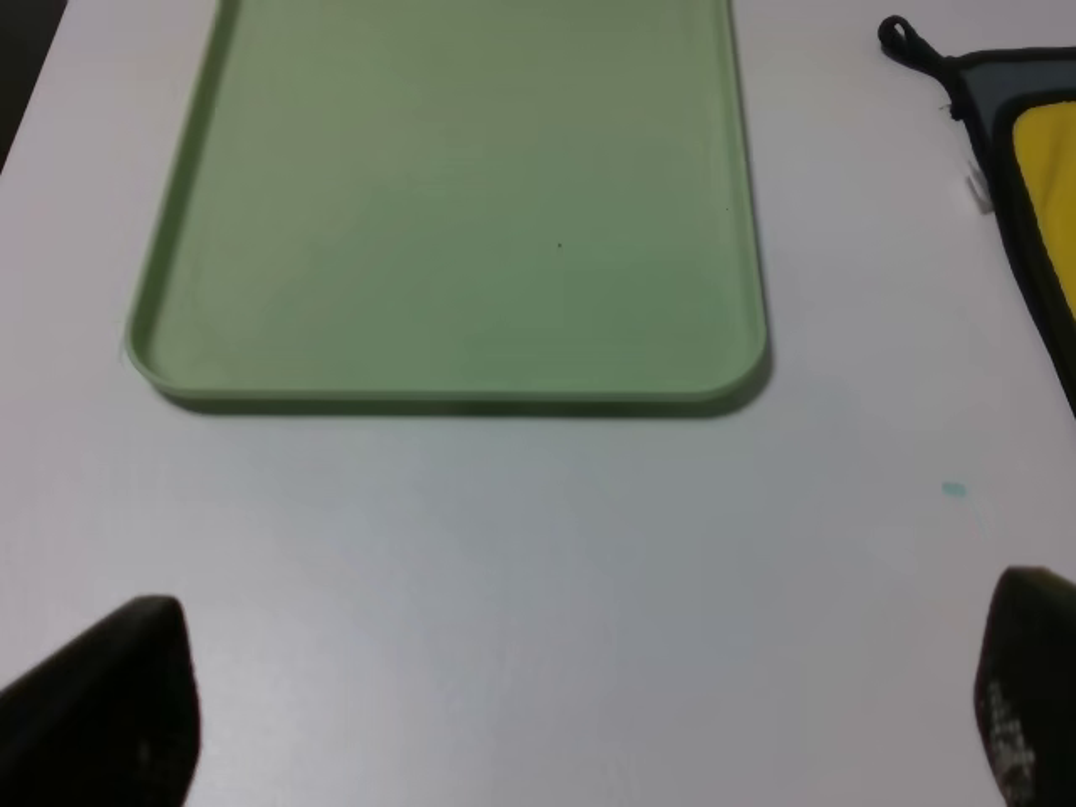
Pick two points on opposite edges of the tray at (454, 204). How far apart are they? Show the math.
Physical span ≈ 26.0 cm
Edges: (162, 207), (752, 207)
Span in pixels = 752 - 162 = 590 px
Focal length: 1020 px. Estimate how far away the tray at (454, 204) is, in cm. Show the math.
Depth = focal length · physical span / span in pixels = 1020 · 26.0 / 590 = 44.9 cm
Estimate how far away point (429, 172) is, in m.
0.47
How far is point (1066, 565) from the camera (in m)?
0.36
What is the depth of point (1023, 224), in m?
0.43
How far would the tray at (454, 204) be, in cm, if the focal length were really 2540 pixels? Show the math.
Depth = focal length · physical span / span in pixels = 2540 · 26.0 / 590 = 111.9 cm
